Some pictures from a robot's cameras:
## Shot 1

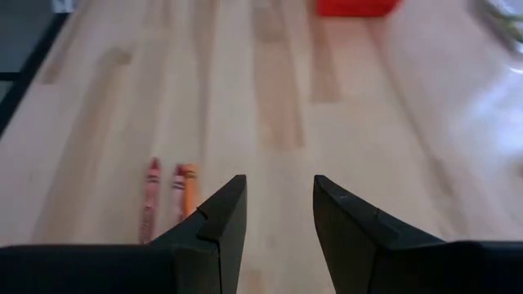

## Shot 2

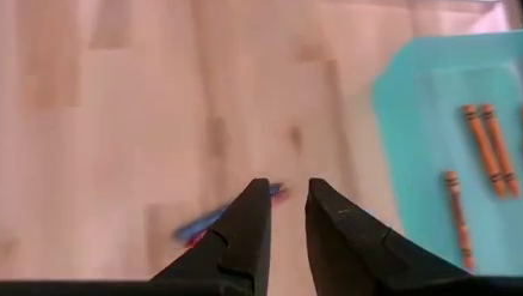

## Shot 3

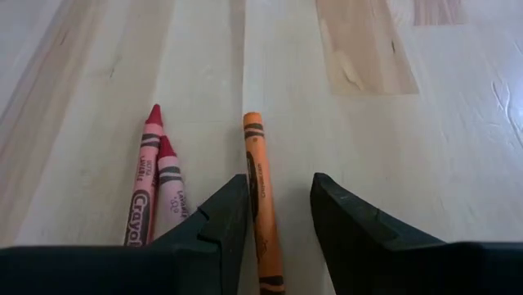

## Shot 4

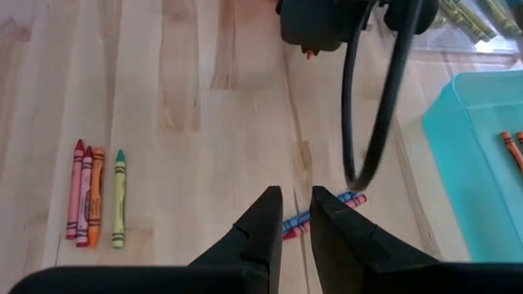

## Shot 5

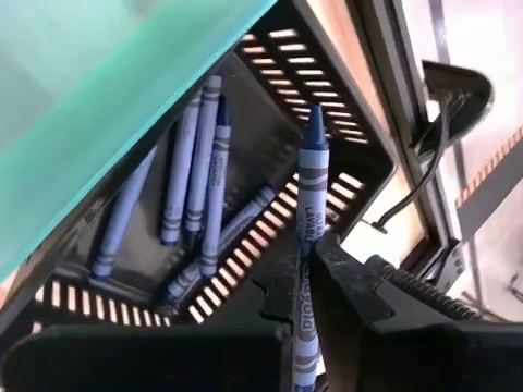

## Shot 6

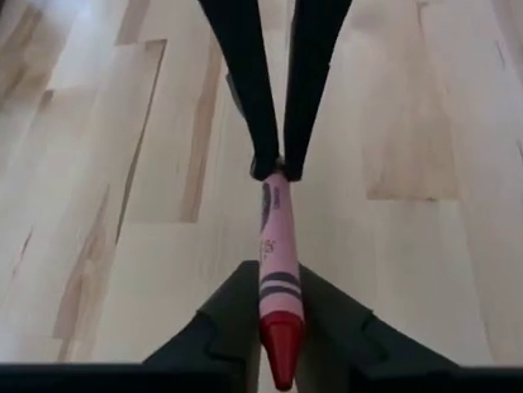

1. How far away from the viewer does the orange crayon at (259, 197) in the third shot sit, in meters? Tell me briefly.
About 0.089 m from the camera.
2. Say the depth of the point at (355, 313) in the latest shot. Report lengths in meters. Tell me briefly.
Estimated at 0.076 m.
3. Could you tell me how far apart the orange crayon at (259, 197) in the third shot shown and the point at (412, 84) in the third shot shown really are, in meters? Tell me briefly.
Around 0.082 m.
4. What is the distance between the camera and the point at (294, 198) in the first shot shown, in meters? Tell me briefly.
Close to 0.203 m.
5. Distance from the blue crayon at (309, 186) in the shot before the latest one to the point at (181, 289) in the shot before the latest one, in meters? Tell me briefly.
approx 0.119 m
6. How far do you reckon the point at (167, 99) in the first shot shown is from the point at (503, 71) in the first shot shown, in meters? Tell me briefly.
That's roughly 0.341 m.
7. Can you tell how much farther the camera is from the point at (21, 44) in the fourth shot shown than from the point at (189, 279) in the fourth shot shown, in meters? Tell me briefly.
Roughly 0.295 m farther from the camera.
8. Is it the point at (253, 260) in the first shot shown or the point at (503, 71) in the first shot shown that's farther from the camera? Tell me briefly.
The point at (503, 71) in the first shot shown.
